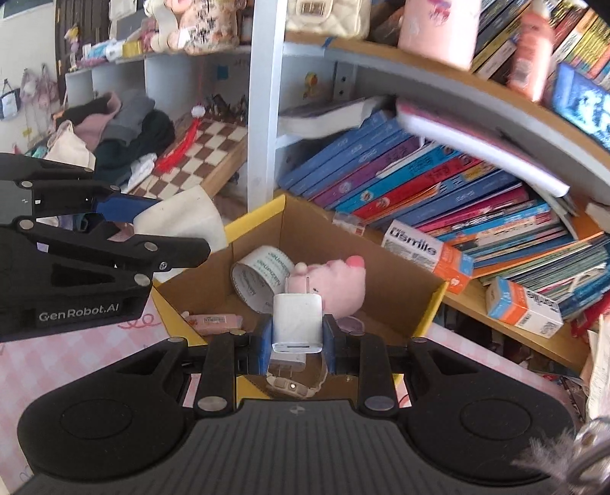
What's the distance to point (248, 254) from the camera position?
~34.7 cm

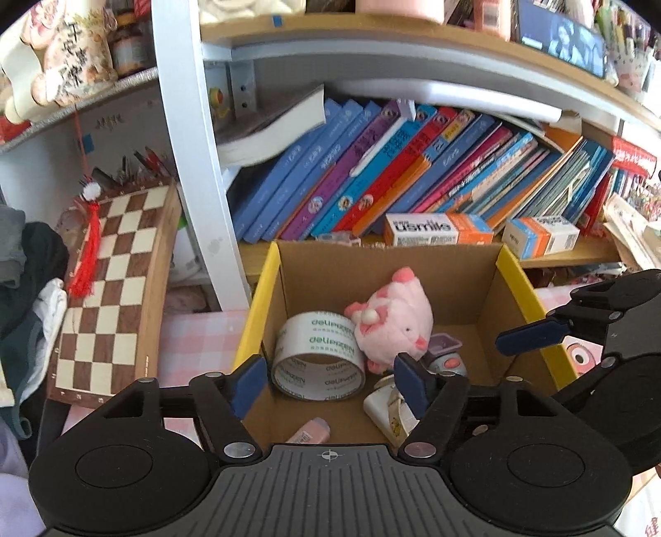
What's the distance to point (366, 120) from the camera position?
~33.5 cm

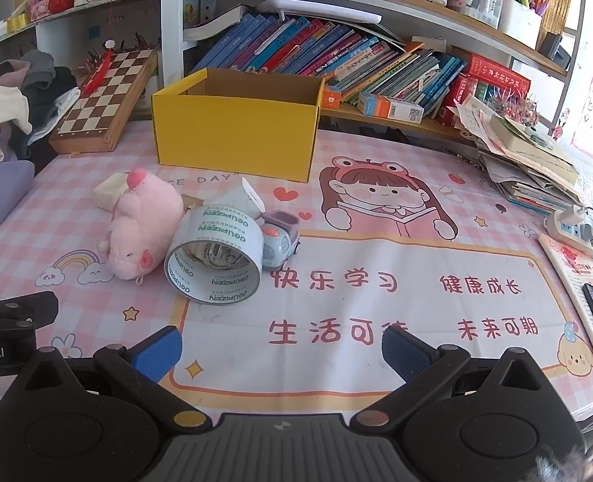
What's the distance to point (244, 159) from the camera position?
~43.6 cm

